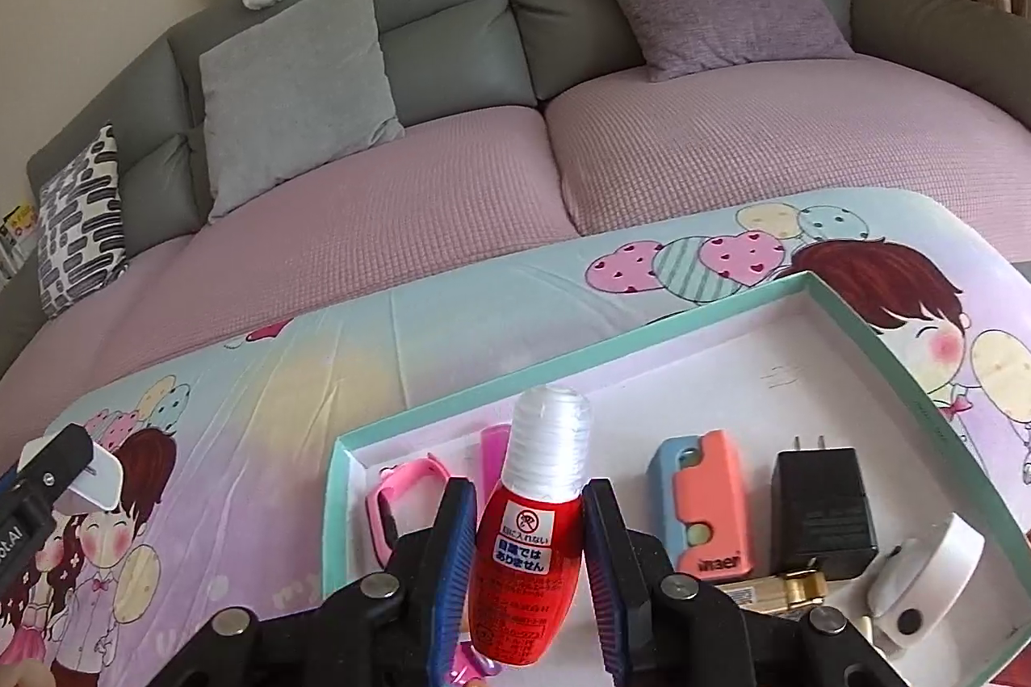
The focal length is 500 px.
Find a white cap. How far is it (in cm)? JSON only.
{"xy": [546, 454], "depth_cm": 11.3}
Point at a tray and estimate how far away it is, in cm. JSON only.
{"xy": [776, 362], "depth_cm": 24.9}
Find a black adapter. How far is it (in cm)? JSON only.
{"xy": [825, 530], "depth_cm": 15.5}
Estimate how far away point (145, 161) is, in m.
0.876
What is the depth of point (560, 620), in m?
0.115
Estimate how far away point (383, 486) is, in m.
0.246
